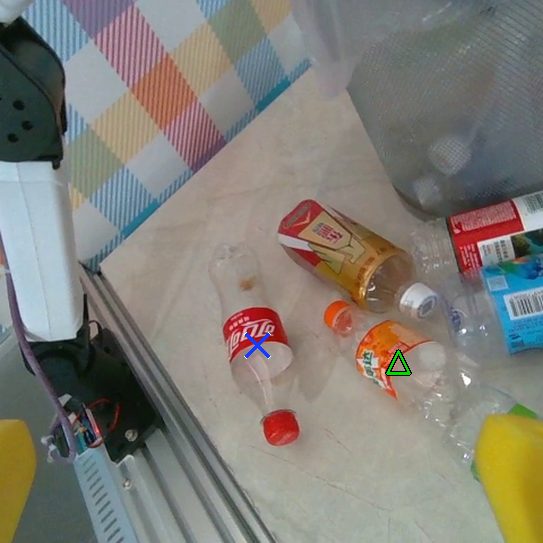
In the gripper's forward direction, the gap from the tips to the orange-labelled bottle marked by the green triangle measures 204 mm.
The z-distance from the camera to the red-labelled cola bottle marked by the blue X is 414 mm.
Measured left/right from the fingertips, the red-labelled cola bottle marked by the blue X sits 8 mm to the right.
